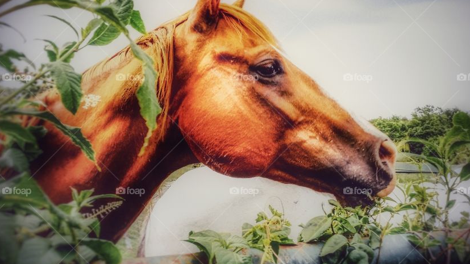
**Question:** is pixel (306, 107) behind the broad green leaf at (148, 92) depth-wise
**Answer:** yes

**Question:** distance from camera to pixel (231, 221) in cm?
**Answer:** It's about 120.5 centimeters away.

**Question:** Pixel (60, 150) is how far from the camera in cm?
**Answer:** About 113.1 centimeters from the camera.

**Question:** Depth to pixel (318, 95), please. In cm, please.
**Answer:** It's 119.6 centimeters away.

**Question:** Determine the distance from pixel (306, 107) to the broad green leaf at (148, 92). In cm, please.
**Answer:** roughly 43.9 centimeters

**Question:** need distance pixel (60, 150) to pixel (318, 95)
In cm, please.
**Answer:** Straight line: 54.0 centimeters.

